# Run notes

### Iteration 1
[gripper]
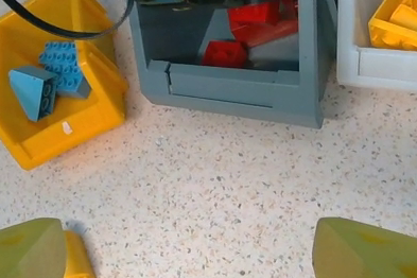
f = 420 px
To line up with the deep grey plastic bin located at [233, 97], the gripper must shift right.
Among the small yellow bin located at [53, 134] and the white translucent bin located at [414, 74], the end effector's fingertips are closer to the white translucent bin.

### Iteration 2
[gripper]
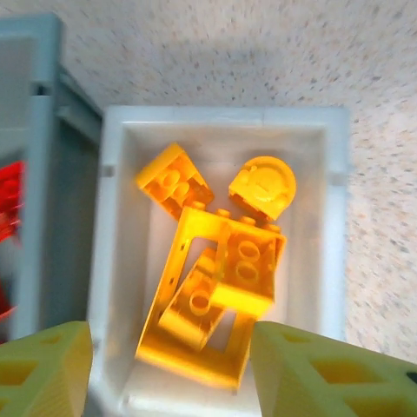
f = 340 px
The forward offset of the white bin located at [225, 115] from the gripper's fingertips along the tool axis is 10cm.
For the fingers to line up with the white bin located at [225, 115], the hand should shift 3cm right.

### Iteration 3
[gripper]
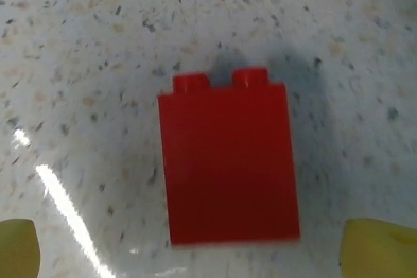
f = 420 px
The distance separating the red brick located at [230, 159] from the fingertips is 2cm.

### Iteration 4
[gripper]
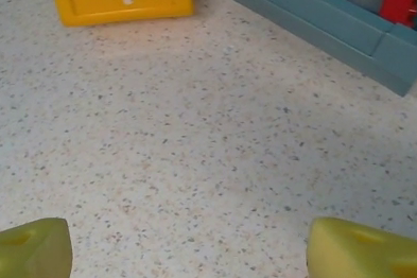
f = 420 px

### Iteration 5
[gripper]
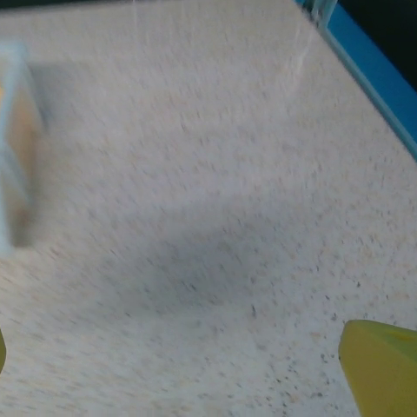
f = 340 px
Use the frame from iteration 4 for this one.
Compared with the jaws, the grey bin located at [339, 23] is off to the right.
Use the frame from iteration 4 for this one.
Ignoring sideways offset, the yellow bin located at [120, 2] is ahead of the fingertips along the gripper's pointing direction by 28cm.
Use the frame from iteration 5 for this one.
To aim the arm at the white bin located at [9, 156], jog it 11cm left and 0cm up.
